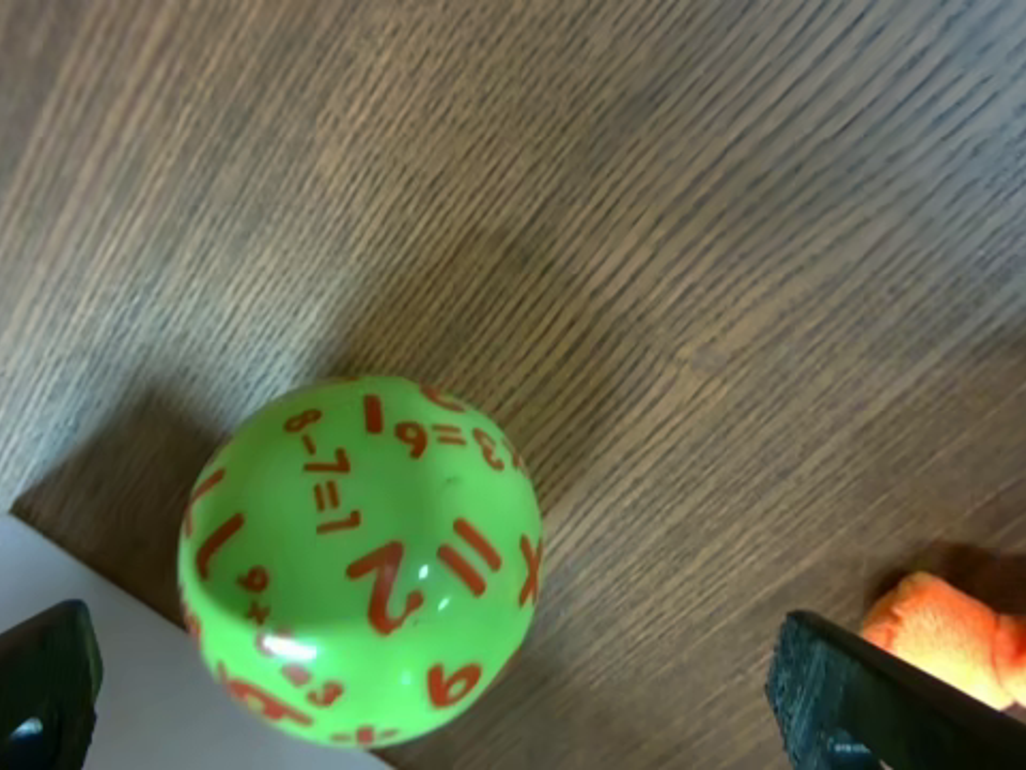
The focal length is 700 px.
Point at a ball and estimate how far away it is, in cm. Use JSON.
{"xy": [360, 546], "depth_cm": 10.0}
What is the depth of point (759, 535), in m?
0.155
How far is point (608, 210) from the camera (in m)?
0.136
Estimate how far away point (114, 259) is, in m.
0.154
